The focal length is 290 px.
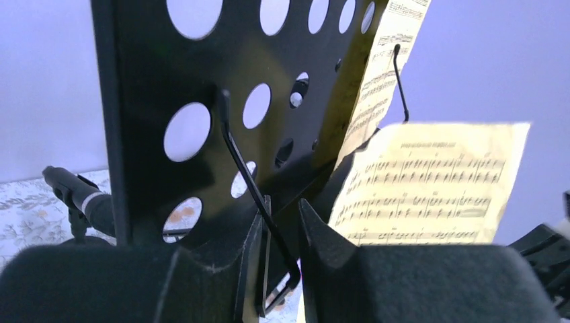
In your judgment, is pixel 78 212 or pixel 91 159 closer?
pixel 78 212

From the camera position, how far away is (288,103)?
16.0 cm

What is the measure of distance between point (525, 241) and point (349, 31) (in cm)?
32.1

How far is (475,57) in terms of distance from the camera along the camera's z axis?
0.679 meters

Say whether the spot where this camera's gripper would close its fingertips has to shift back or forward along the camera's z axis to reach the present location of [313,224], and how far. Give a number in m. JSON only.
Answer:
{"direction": "back", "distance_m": 0.045}

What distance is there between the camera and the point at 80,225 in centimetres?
45.6

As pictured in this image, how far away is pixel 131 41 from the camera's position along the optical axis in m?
0.071

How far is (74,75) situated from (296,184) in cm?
52.7

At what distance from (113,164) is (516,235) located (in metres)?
0.861

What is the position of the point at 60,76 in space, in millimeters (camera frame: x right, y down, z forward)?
(-406, -158, 512)

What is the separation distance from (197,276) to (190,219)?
0.084 metres

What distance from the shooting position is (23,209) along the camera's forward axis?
57.3cm

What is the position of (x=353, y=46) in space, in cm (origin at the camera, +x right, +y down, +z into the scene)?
(4.9, -8.6, 20.9)

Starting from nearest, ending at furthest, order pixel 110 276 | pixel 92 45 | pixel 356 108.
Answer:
pixel 110 276 < pixel 356 108 < pixel 92 45

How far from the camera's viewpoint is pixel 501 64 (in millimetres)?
647

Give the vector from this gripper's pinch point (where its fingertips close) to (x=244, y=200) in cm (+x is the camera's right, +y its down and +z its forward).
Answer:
(-2.1, 0.1, 1.0)

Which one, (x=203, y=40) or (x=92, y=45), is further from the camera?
(x=92, y=45)

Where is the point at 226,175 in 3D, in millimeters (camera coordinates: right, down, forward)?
(-27, 5, 133)

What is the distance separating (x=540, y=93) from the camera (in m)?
0.611

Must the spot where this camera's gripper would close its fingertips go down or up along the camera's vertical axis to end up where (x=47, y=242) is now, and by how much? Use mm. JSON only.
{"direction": "down", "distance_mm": 131}

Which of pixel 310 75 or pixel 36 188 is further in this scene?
pixel 36 188

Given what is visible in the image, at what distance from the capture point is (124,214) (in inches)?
3.70

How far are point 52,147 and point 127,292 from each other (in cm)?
74.2

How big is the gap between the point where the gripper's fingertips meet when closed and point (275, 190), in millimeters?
47

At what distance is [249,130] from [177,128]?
4.4 centimetres

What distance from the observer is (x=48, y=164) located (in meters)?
0.622

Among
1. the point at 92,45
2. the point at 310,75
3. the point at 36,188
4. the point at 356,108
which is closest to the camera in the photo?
the point at 310,75
